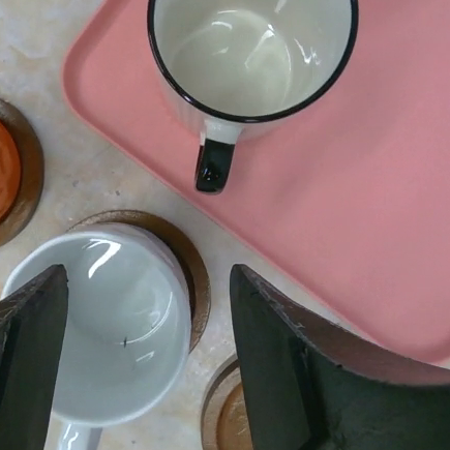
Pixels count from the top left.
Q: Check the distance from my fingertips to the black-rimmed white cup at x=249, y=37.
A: around 19.2 cm
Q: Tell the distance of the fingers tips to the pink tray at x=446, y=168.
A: around 23.0 cm
